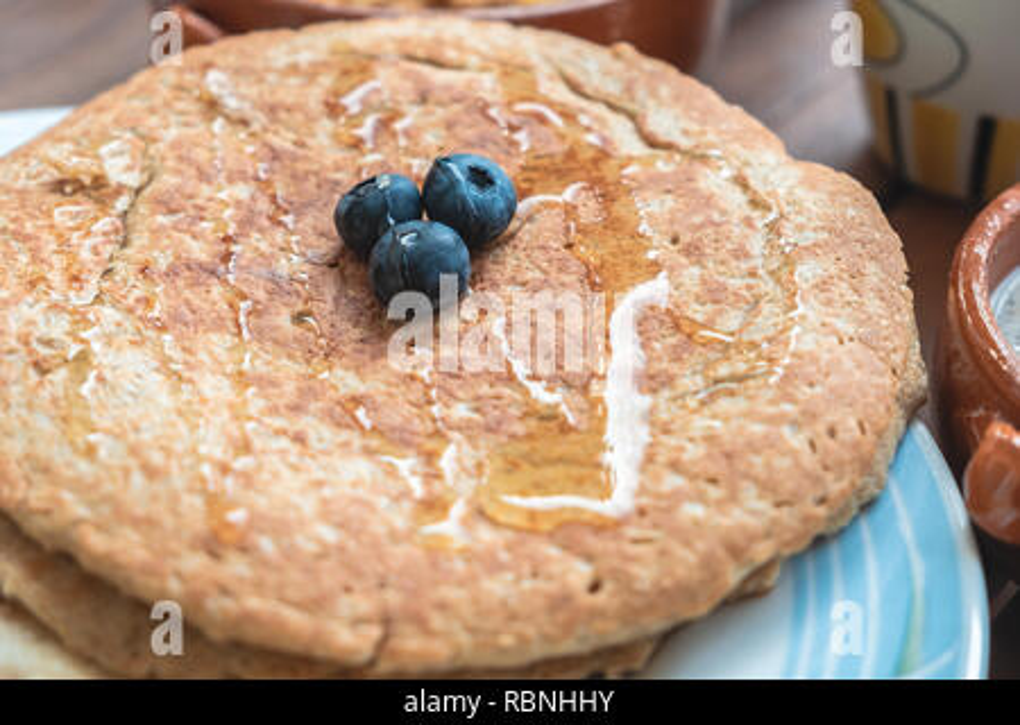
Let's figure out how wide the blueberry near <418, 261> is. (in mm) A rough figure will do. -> roughly 14 mm
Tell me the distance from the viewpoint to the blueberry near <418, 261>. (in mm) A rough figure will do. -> roughly 262 mm
